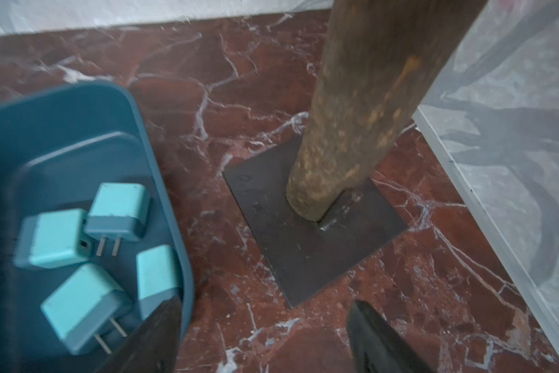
**From fingertips to the teal plug located at (117,217), what's the distance (centimetres)? Roughly is fine.**
17

**Compute the distance along the gripper's forward axis from the finger tips to the brown tree trunk located at (407,7). [centimetres] Roughly is fine.**
3

**Is the blue bin located at (24,160) sitting left or right of the fingertips?**
left

**The blue bin located at (24,160) — depth (centimetres)? Roughly is fine.**
25

**How should I move, left or right, to get my gripper in line with the brown tree trunk located at (407,7)?**
right

